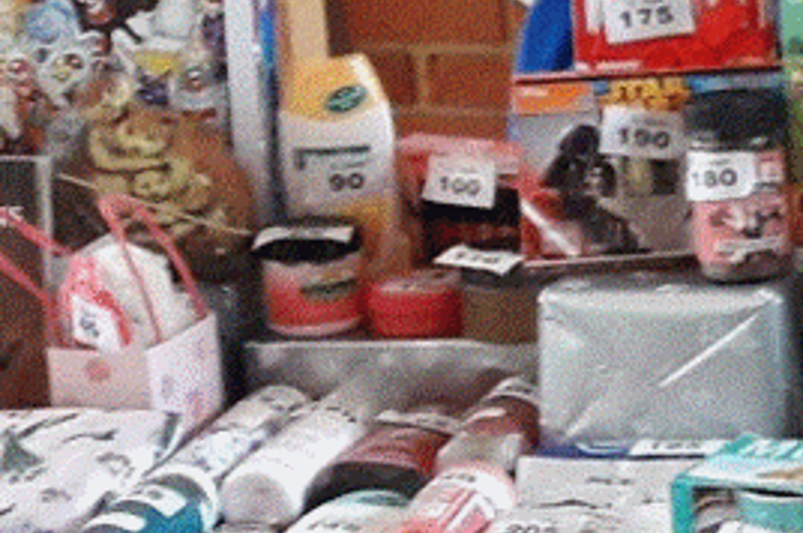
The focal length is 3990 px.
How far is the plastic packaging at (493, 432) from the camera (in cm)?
253.5
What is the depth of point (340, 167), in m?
2.75
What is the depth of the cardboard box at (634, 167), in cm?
256.0
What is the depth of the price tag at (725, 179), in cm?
249.2
